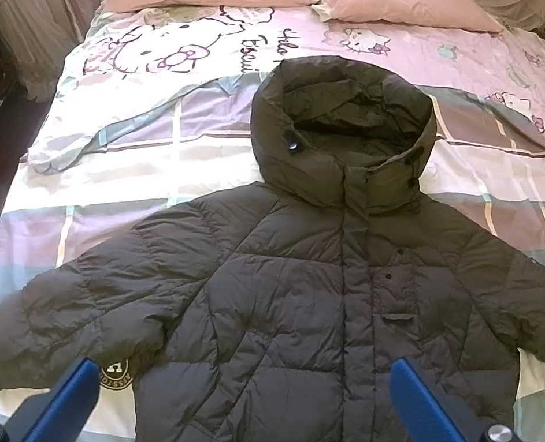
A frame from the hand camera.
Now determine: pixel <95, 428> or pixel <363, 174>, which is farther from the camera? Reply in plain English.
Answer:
My answer is pixel <363, 174>.
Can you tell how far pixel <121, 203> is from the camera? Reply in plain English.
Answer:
Estimated at 0.605 metres.
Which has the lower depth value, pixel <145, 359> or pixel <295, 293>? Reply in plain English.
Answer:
Should be pixel <145, 359>.
